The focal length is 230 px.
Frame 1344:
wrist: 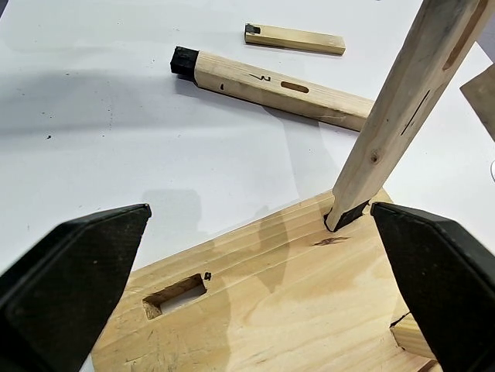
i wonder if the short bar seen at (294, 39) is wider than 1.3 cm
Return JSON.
{"answer": true}

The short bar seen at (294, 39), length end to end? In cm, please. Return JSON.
{"answer_cm": 13.5}

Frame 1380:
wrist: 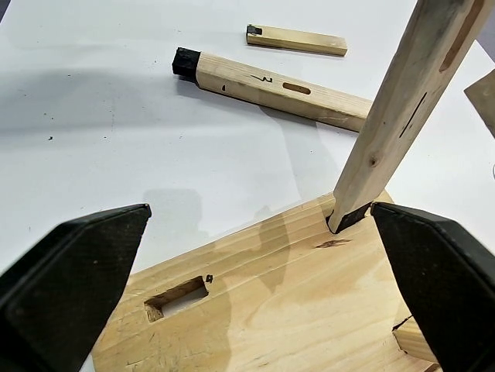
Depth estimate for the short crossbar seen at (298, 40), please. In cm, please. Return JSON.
{"answer_cm": 30.2}

